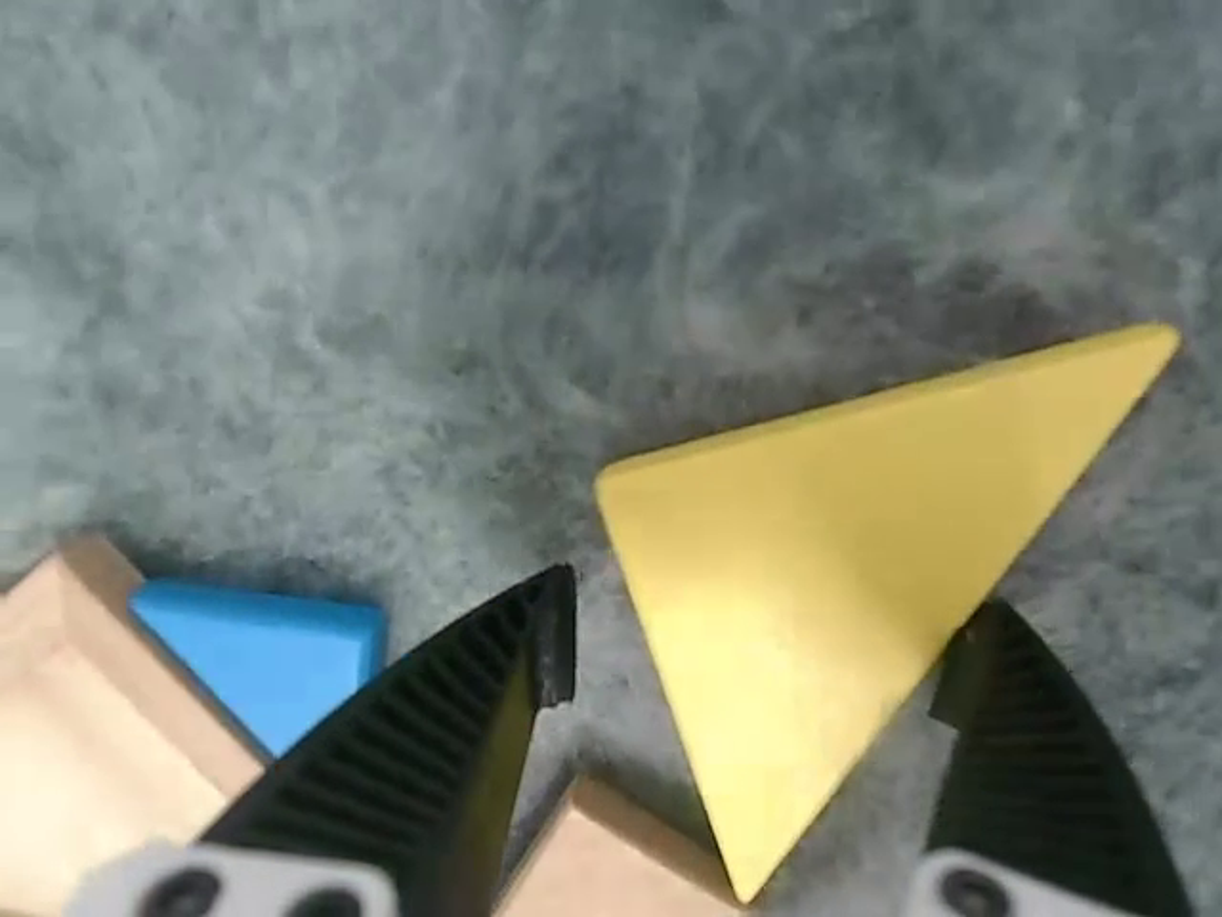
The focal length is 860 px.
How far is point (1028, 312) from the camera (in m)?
0.105
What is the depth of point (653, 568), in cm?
11.4
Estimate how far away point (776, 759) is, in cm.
12.0
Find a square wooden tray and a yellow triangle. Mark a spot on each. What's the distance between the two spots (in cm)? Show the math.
Square wooden tray: at (121, 755), depth ≈ 13.0 cm
Yellow triangle: at (808, 554), depth ≈ 11.0 cm
Gap across the image ≈ 10.5 cm
Depth gap = 13.0 − 11.0 = 2.0 cm
Straight-line distance = √(gap across the image² + depth gap²) = √(10.5² + 2.0²) = 10.7 cm
